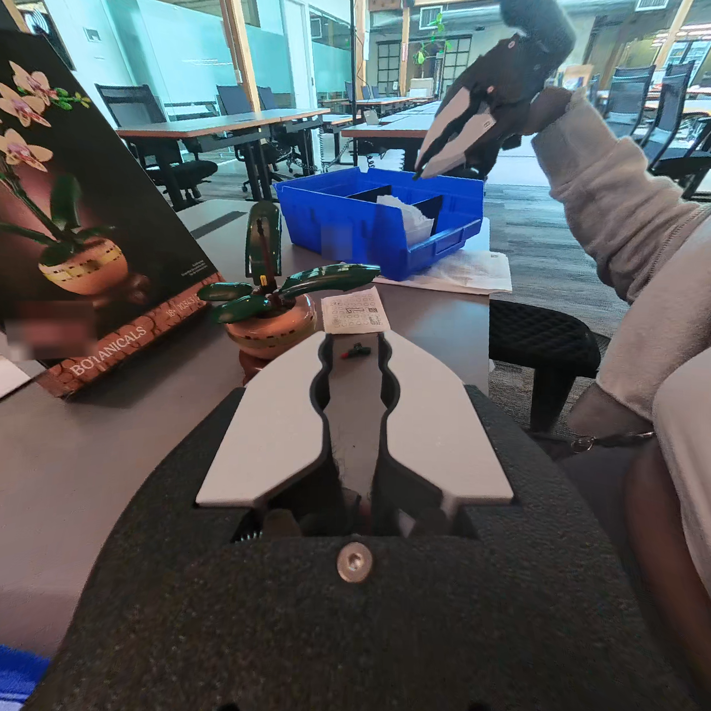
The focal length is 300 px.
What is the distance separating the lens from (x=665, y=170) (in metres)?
2.270

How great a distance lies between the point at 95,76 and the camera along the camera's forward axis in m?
3.809

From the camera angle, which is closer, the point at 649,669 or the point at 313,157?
the point at 649,669

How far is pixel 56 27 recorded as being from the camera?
3396 mm

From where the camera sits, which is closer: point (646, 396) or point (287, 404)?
point (287, 404)

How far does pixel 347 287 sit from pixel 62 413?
28.4cm

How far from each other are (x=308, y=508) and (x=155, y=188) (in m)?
0.386

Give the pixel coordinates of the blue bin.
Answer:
[346, 215]

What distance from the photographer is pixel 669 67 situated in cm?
224.0

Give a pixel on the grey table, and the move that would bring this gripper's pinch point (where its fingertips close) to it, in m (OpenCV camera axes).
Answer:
(115, 442), offset (-0.199, 0.081, 0.103)

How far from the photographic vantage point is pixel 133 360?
1.072 feet

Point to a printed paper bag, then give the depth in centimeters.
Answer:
(354, 313), 37.1 centimeters

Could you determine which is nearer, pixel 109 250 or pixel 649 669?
pixel 649 669

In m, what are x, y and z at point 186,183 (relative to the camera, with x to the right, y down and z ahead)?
(-1.428, -1.456, 2.519)

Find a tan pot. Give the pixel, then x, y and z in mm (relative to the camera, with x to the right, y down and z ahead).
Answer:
(269,311), at (-75, -38, 260)

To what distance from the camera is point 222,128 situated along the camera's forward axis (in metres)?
2.092

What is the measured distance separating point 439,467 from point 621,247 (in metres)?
0.451

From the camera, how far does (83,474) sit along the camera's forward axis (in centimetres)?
22.6

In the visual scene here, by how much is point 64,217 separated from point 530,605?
382 mm

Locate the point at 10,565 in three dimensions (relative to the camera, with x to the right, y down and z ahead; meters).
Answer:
(-0.211, 0.128, 0.183)

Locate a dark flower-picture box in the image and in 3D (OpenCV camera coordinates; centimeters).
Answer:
[96, 230], at (-23.7, -11.4, 27.3)

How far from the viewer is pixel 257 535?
0.064 m
